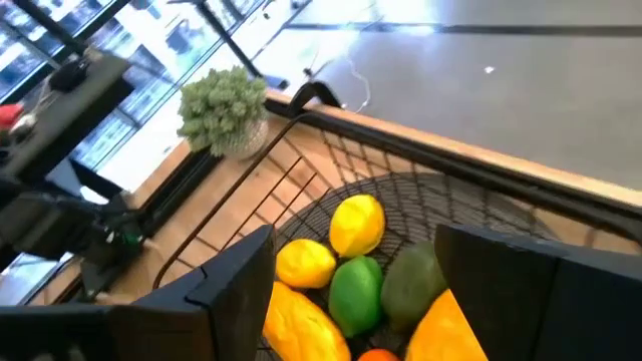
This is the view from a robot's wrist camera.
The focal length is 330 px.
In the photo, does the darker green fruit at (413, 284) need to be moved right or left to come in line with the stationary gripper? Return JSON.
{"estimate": "left"}
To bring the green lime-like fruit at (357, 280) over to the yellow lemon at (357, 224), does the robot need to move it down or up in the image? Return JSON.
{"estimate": "up"}
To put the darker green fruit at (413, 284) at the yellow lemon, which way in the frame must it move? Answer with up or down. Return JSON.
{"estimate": "up"}
